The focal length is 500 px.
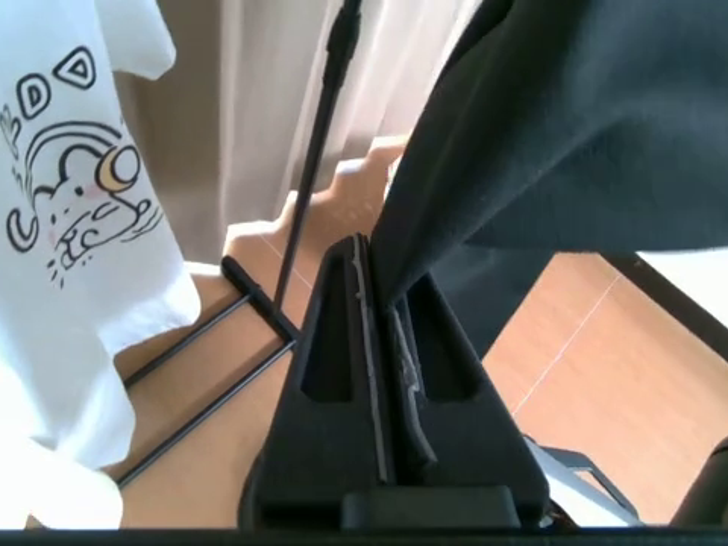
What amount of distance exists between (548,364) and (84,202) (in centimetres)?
128.8

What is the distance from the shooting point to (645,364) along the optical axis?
1.51 meters

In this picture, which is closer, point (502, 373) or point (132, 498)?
point (132, 498)

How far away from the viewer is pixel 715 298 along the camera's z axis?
4.940 ft

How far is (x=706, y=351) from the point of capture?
157.8 cm

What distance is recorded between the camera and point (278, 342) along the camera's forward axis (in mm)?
1244

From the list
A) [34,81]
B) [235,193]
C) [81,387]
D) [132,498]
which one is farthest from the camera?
[235,193]

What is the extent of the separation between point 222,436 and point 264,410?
0.359 ft

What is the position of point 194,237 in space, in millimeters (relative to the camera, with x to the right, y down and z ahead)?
(-403, -85, 1168)

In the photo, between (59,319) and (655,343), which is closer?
(59,319)

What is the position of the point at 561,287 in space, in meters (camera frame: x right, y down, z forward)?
(0.612, 0.045, 1.592)

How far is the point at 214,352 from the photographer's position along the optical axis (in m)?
1.20

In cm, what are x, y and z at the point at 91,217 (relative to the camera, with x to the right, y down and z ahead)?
(-28.2, -5.7, 49.9)

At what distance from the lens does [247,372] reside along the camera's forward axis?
1.19m

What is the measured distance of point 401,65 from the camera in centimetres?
129.9

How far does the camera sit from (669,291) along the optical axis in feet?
5.20

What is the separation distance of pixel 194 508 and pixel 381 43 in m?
1.09

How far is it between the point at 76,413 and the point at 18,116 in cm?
28.7

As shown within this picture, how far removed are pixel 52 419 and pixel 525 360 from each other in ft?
4.09

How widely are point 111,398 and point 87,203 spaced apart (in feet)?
0.84

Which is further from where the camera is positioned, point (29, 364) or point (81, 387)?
point (81, 387)

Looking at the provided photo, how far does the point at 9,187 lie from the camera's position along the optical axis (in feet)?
1.04

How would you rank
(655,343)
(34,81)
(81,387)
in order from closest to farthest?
(34,81) → (81,387) → (655,343)
